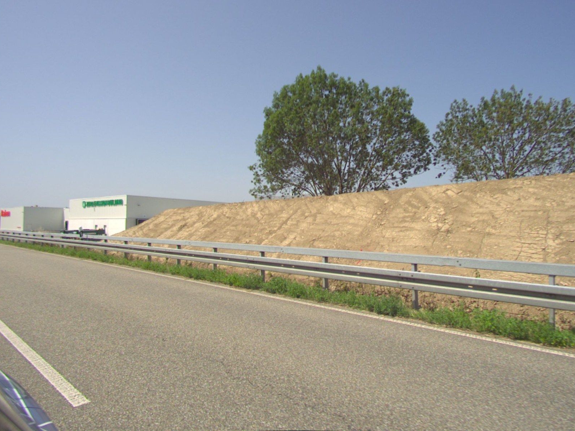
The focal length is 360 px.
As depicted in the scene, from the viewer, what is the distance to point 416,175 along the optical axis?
2187 cm

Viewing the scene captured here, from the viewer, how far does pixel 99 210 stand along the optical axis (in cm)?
7157

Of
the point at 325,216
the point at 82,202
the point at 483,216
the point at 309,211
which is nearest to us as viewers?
the point at 483,216

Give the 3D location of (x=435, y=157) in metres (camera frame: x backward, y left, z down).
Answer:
(-22.22, -9.35, -3.58)

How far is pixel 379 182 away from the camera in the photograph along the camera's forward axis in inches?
888

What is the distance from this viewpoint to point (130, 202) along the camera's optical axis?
217 ft

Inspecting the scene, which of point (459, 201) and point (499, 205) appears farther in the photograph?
point (459, 201)

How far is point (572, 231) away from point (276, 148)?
65.4ft

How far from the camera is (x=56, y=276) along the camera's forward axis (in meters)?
10.3

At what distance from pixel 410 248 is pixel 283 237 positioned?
4.66m

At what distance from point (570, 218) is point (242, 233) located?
33.8 feet

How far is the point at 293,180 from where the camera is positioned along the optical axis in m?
23.2

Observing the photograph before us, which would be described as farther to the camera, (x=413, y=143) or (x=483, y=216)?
(x=413, y=143)

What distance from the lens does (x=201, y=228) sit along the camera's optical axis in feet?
54.6

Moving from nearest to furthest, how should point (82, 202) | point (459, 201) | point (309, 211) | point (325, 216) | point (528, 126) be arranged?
point (459, 201) → point (325, 216) → point (309, 211) → point (528, 126) → point (82, 202)

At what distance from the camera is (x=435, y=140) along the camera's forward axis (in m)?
22.0

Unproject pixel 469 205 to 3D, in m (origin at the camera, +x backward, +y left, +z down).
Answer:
(-9.54, -4.93, -0.27)

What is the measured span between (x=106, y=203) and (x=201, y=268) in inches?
2579

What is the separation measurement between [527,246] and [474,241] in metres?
1.04

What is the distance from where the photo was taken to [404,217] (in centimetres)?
1026

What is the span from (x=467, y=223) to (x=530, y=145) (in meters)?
13.2

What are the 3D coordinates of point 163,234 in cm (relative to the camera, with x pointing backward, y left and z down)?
(-1809, 614, 92)

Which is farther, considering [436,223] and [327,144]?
[327,144]
